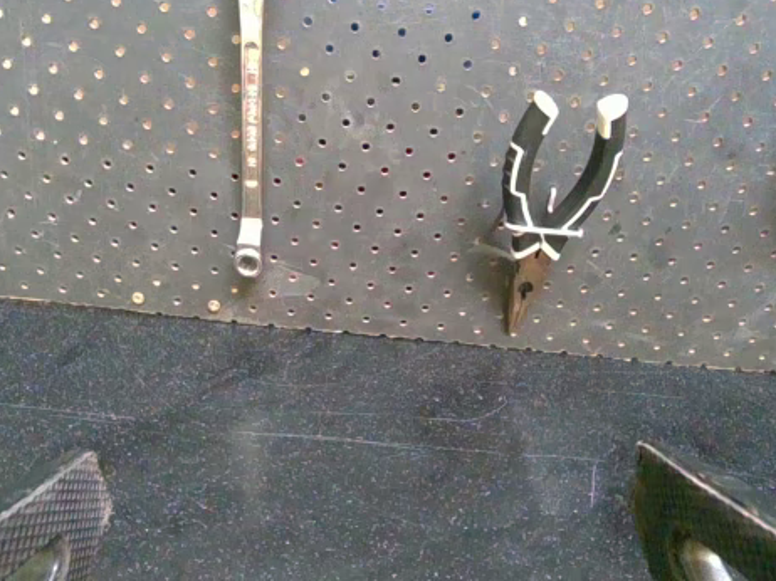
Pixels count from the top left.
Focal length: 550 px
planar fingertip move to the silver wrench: left: 0.072 m / up: 0.036 m
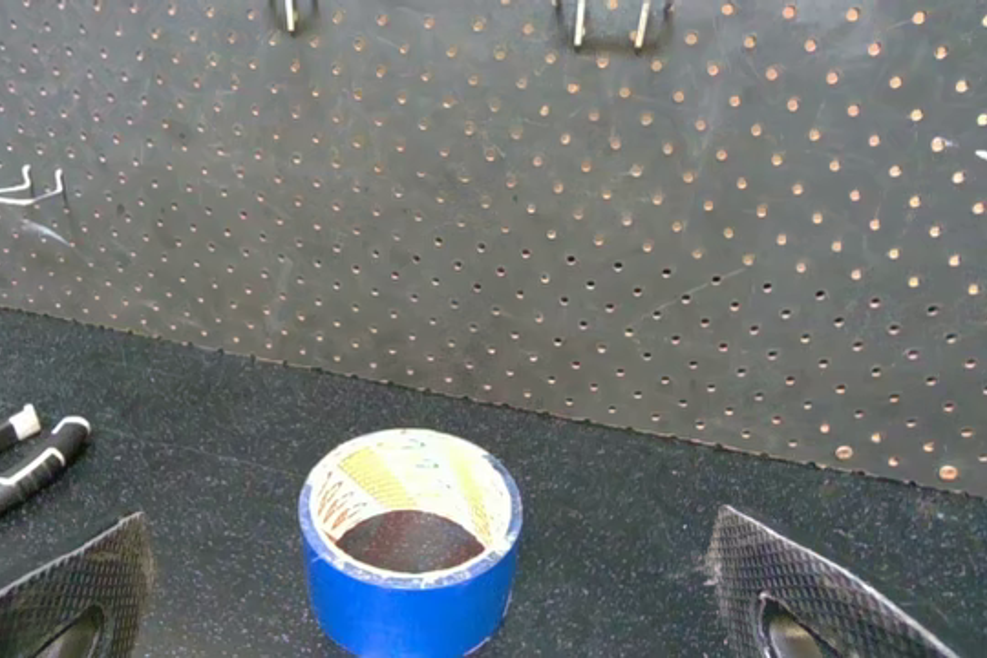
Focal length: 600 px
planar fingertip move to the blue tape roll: left: 0.017 m / down: 0.124 m
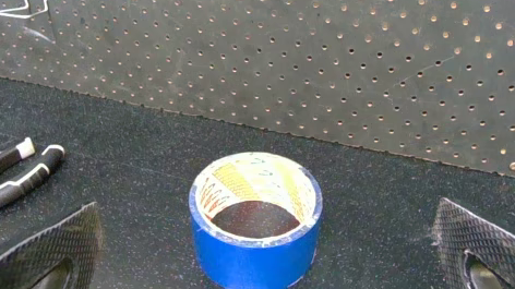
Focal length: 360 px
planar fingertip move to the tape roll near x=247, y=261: left: 0.015 m / down: 0.122 m
